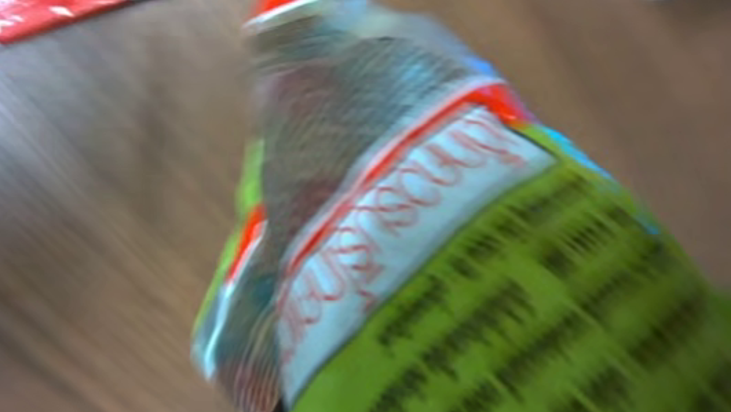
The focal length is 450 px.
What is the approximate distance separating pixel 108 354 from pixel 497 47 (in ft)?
1.13

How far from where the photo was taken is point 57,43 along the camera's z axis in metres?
0.27

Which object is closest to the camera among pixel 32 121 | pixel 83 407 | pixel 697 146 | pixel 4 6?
pixel 4 6

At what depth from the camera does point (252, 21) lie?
0.27m

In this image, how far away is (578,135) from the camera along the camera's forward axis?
0.994 ft

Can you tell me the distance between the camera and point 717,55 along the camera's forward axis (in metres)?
0.29

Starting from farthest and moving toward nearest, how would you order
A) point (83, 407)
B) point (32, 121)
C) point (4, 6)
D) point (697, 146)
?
1. point (83, 407)
2. point (697, 146)
3. point (32, 121)
4. point (4, 6)

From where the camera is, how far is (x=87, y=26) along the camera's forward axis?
0.870 ft

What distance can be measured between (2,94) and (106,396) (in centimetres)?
22.2

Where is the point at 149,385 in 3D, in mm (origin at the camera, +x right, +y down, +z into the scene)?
(-161, 133, 332)

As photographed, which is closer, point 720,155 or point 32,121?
point 32,121

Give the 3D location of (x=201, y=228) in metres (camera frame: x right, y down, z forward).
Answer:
(-0.111, 0.015, 0.303)

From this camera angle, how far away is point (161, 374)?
33.0 centimetres

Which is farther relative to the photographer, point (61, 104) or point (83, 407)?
point (83, 407)

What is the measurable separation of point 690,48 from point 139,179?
37.5 centimetres

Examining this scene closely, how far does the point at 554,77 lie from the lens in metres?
0.29

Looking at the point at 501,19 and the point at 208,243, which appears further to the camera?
the point at 208,243

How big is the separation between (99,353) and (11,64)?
0.20 m

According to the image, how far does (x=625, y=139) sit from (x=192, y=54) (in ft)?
0.96

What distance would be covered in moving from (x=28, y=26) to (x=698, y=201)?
455mm

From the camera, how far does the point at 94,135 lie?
11.11 inches

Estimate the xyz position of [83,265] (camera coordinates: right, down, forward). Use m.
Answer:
(-0.194, 0.041, 0.304)

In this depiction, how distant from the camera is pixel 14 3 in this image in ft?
0.82
